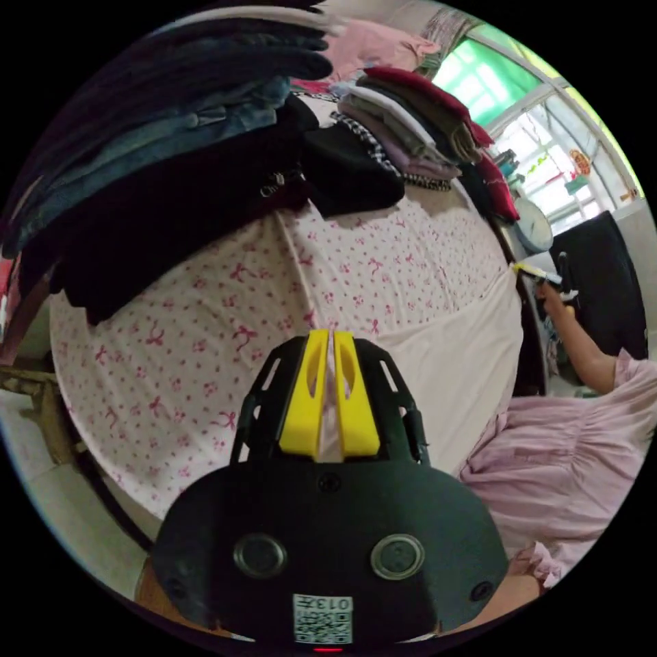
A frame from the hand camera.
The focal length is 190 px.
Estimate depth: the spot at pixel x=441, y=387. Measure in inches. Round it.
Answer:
~13 inches
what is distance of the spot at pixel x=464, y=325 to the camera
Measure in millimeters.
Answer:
~390 millimeters
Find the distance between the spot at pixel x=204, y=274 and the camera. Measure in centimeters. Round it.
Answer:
~23 centimeters
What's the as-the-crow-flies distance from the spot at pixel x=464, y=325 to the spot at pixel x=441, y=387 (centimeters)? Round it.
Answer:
~17 centimeters
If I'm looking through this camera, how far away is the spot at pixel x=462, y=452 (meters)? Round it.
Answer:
~0.34 meters
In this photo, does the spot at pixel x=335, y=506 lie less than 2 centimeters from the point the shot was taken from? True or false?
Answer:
False
